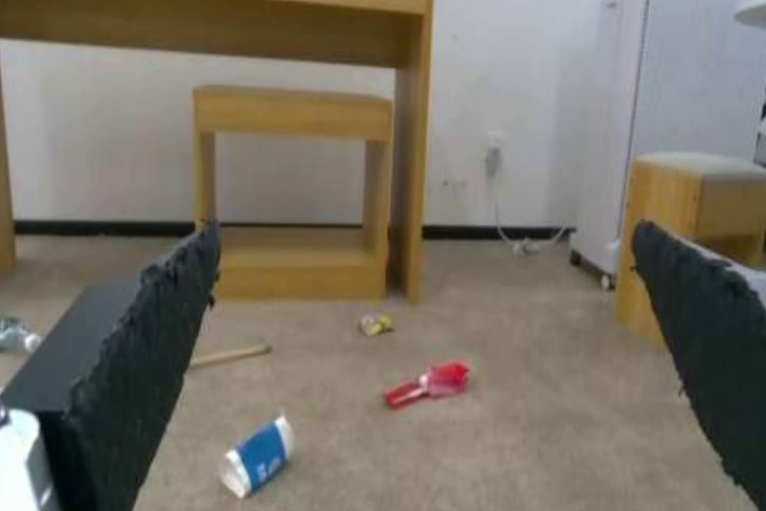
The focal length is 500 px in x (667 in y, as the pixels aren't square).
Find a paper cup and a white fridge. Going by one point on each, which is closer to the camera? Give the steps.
Paper cup: at (249, 465), depth ~ 87.2 cm
White fridge: at (681, 69), depth ~ 175.8 cm
Depths: 87.2 < 175.8
Closer: paper cup
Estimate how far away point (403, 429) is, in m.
1.06
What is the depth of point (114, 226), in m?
2.03
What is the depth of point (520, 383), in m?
1.26
